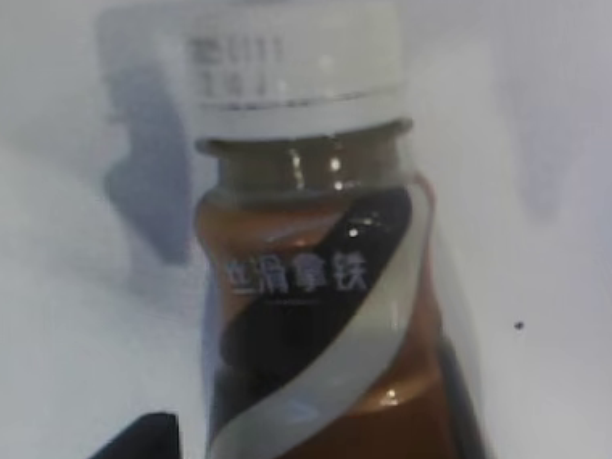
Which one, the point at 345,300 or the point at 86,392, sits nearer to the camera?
the point at 345,300

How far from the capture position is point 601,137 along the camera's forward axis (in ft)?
0.504

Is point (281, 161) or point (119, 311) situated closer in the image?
point (281, 161)

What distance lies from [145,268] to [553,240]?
3.24 inches

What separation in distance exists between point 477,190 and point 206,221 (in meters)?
0.061

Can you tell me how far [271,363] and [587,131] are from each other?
80 mm

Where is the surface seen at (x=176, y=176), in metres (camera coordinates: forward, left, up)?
(0.155, 0.024, 0.010)

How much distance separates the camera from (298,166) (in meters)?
0.112

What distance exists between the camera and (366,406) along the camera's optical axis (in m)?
0.116

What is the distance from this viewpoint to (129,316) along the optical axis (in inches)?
6.41

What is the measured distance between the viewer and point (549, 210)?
0.158 metres

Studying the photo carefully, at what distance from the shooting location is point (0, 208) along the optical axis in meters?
0.156

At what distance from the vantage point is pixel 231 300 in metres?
0.121

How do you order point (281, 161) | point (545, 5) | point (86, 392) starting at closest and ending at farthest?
1. point (281, 161)
2. point (545, 5)
3. point (86, 392)

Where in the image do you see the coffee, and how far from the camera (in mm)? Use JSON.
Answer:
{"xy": [339, 434], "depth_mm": 116}

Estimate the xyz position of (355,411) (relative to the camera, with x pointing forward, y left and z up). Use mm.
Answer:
(116, -7, -27)

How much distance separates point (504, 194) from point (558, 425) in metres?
0.056

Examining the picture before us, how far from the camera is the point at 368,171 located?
114 mm
